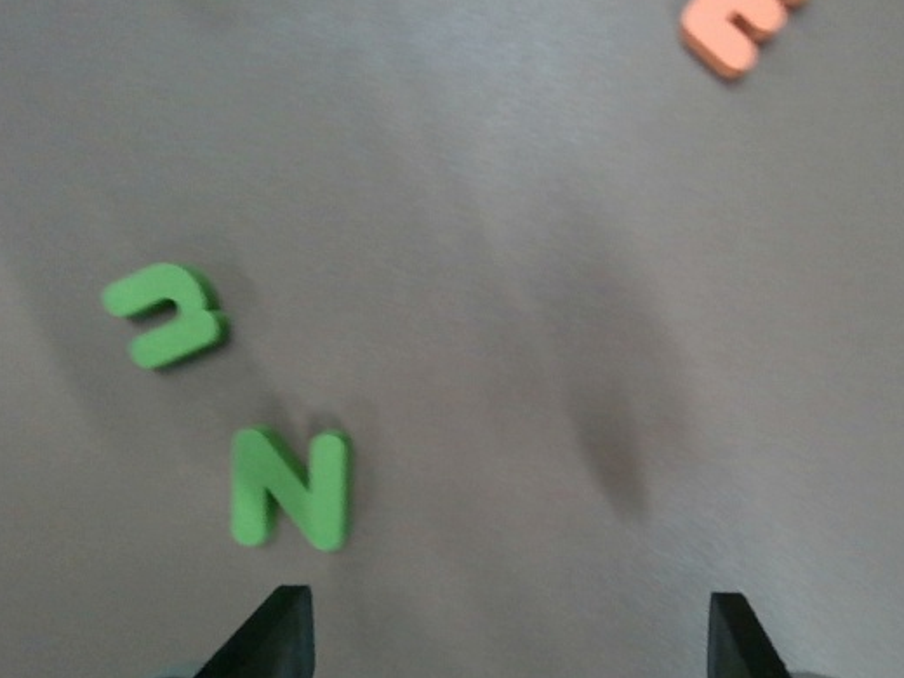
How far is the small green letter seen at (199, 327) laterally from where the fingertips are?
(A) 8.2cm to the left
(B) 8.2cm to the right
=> (A)
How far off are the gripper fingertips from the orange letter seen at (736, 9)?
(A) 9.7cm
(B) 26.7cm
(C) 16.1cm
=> (C)
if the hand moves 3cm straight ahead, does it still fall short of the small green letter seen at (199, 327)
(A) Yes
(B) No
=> (B)
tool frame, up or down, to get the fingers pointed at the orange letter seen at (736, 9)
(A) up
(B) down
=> (A)
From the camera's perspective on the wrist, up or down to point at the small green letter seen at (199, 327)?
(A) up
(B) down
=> (A)
